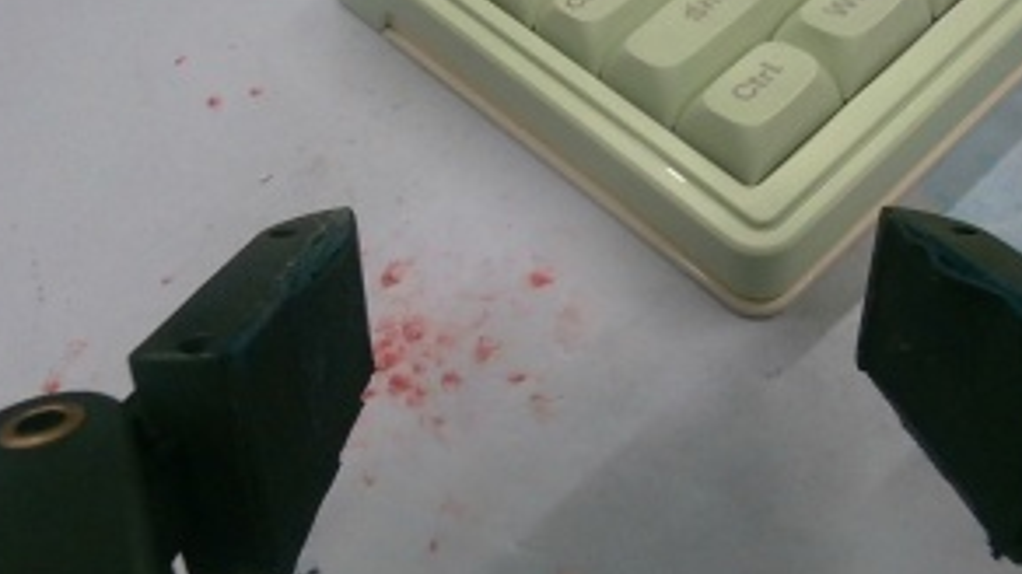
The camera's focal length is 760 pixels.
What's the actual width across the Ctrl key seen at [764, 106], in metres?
0.022 metres
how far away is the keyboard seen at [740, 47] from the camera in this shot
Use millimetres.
130 millimetres
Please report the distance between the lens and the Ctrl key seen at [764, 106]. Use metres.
0.120 metres
